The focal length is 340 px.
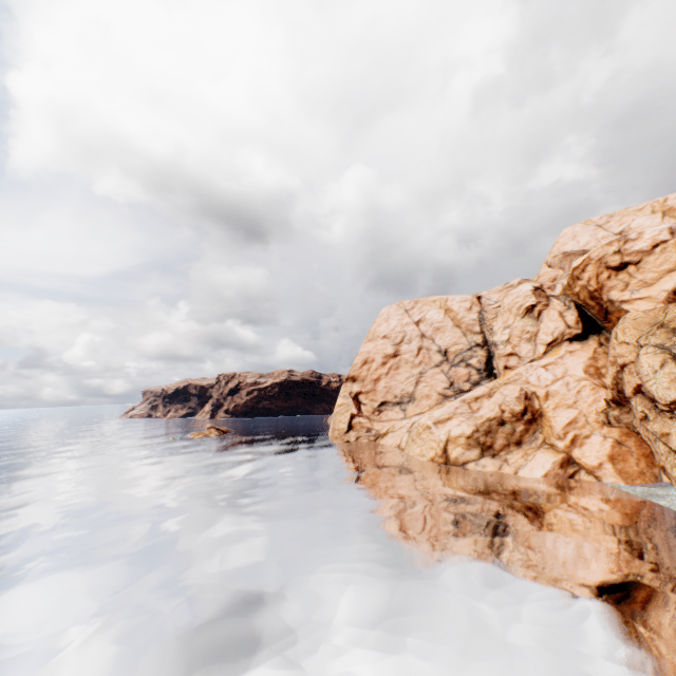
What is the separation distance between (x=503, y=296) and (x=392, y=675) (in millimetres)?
60079

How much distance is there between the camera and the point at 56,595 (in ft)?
49.3

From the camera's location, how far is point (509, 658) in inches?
420

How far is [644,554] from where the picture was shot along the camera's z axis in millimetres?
16719

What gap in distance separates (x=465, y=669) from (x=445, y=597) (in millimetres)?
3595

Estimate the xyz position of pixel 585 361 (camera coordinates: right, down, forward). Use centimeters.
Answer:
(2814, 270, 3841)

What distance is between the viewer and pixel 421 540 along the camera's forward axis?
19.1 meters

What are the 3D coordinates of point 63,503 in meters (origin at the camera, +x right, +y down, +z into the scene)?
(-22.82, 13.76, 28.14)

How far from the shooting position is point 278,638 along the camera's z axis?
11930 millimetres

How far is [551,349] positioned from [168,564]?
45.0 meters

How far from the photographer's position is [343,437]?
2154 inches

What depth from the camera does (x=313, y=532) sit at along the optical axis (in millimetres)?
20641

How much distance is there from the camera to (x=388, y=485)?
2980 cm

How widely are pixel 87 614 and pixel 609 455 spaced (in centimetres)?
3758

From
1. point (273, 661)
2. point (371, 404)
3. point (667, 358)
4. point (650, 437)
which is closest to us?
point (273, 661)

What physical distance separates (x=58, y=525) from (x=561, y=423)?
141 ft

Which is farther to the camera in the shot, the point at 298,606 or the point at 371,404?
the point at 371,404

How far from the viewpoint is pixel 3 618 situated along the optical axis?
13.5m

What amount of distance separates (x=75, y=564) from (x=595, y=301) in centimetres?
5361

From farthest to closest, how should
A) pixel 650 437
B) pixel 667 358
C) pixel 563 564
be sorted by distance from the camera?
pixel 650 437, pixel 667 358, pixel 563 564

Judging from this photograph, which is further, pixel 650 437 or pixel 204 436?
pixel 204 436

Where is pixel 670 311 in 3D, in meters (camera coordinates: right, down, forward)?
(28.21, -2.29, 28.70)

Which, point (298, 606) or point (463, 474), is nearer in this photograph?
point (298, 606)
